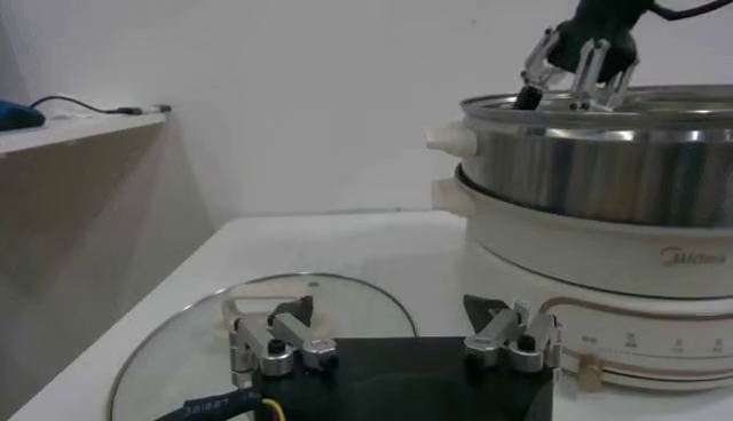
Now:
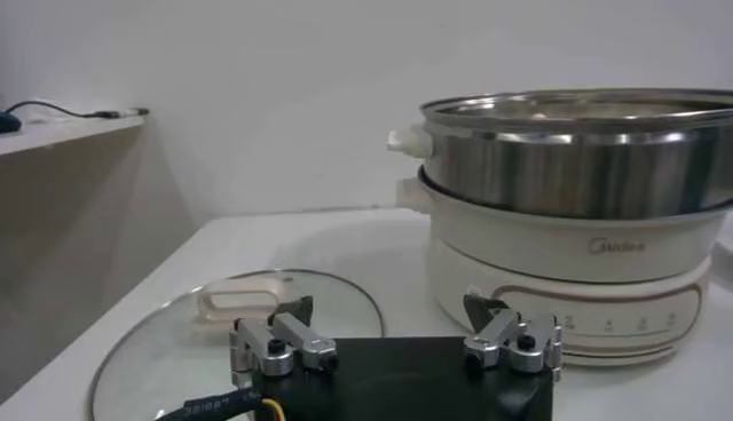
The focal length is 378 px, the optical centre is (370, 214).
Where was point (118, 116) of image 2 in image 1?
[140, 112]
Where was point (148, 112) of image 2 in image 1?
[170, 109]
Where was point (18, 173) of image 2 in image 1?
[41, 169]
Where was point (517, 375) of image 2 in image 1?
on the gripper
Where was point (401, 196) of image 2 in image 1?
[437, 197]
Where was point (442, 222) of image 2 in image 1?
[483, 226]
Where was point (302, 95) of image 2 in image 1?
[327, 93]
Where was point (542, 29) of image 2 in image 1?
hidden
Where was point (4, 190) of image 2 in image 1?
[26, 186]
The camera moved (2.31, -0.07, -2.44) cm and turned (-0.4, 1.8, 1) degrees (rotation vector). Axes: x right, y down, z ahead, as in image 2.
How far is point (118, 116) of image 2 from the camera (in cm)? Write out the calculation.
In image 1: (140, 112)
Lens distortion: small
Without the rotation = (140, 112) rotated by (0.4, -1.8, -1) degrees = (121, 111)
Disparity in y = 111 − 116 = -5 px, too small to triangulate
Estimated depth ≈ 64.9 cm
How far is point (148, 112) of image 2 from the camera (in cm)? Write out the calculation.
In image 1: (170, 109)
Lens distortion: small
Without the rotation = (170, 109) rotated by (0.4, -1.8, -1) degrees = (152, 108)
Disparity in x = 152 − 148 = 4 px, too small to triangulate
Estimated depth ≈ 69.7 cm
